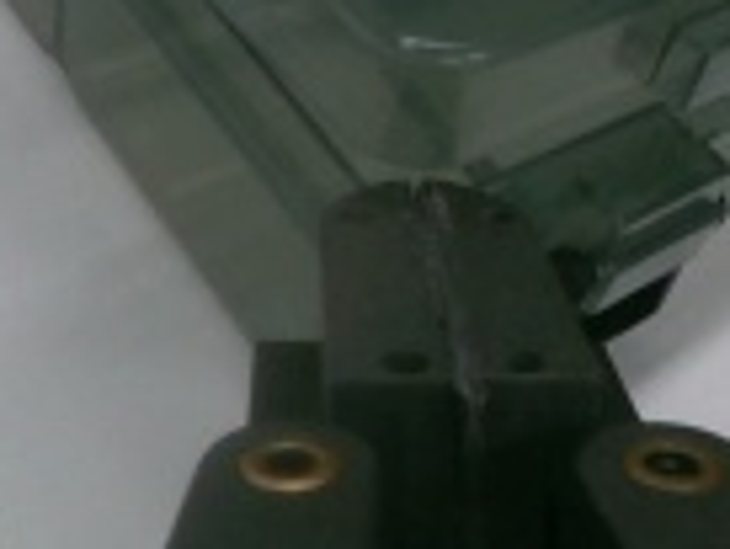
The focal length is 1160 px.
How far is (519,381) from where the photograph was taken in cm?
7.5

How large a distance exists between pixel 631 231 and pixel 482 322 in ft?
0.13

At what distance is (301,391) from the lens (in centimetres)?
8.5

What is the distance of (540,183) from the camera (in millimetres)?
106

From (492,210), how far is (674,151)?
3.5cm

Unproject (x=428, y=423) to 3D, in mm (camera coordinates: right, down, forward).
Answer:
(4, 9, 76)

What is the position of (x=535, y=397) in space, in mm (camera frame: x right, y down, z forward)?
(11, 8, 75)

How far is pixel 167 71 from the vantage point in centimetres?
12.3

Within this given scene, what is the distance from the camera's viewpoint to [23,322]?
0.14 m

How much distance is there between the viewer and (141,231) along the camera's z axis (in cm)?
15.2

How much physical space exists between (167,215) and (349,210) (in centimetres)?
6.1

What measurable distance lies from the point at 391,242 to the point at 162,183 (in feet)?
0.21

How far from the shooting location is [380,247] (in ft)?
0.30

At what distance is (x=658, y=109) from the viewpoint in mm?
114

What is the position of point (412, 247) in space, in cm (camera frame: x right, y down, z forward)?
(0.4, -0.2, 9.0)

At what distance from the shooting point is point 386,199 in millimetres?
95
